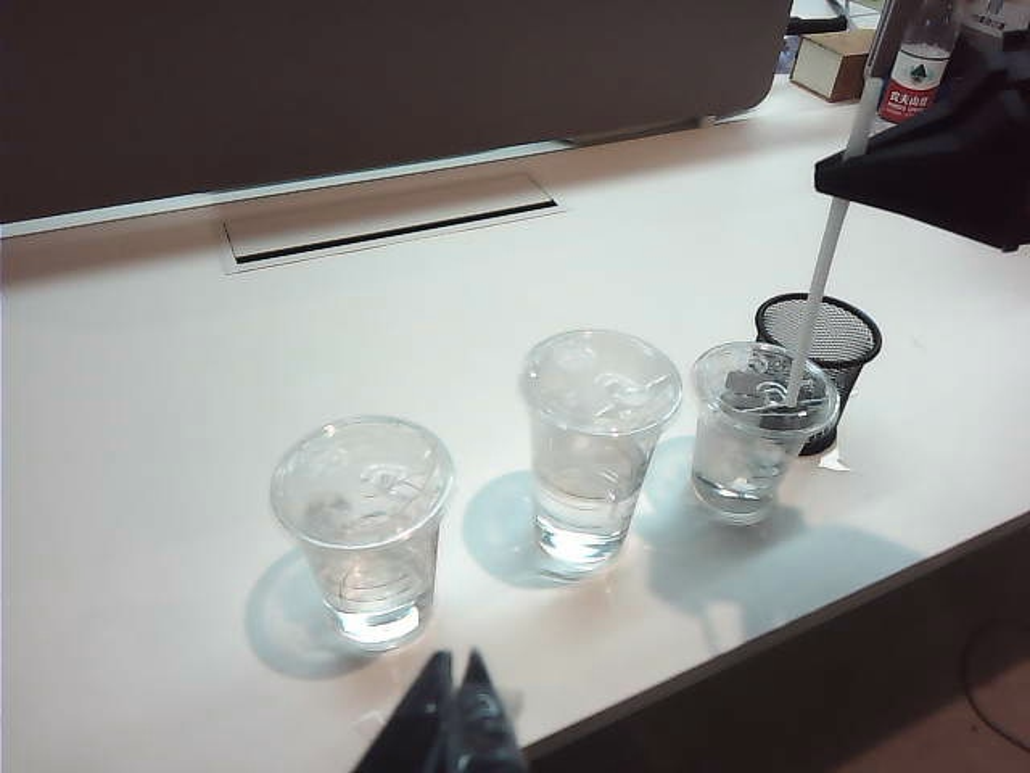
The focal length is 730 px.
What is the camera-relative position of the straw, in inches, with the axes x right, y down, z forward?
(6.5, -0.3, 17.7)

Provide the 3D position vector of the cup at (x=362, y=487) in the camera's frame, axes x right, y down, z forward, in inches.
(-3.5, 2.1, 15.3)

